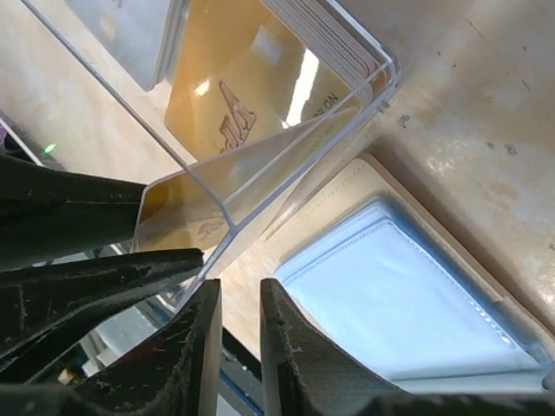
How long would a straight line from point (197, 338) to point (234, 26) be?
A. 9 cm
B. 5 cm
A
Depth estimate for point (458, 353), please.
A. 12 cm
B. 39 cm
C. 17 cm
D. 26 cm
C
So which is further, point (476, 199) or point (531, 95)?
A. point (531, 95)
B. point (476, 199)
B
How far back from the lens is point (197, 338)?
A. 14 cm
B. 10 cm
B
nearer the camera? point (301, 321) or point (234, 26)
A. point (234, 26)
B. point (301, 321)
B
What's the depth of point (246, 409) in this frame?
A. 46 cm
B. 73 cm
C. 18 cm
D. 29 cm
A
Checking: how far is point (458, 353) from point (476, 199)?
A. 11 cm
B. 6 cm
B
